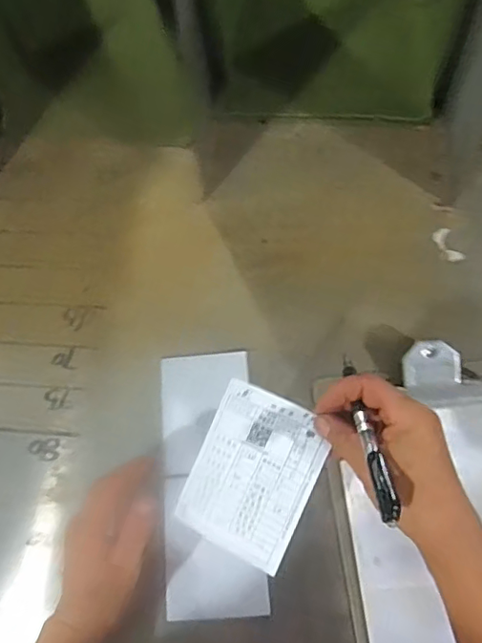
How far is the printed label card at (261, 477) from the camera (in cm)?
42.2
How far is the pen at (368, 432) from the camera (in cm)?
37.6
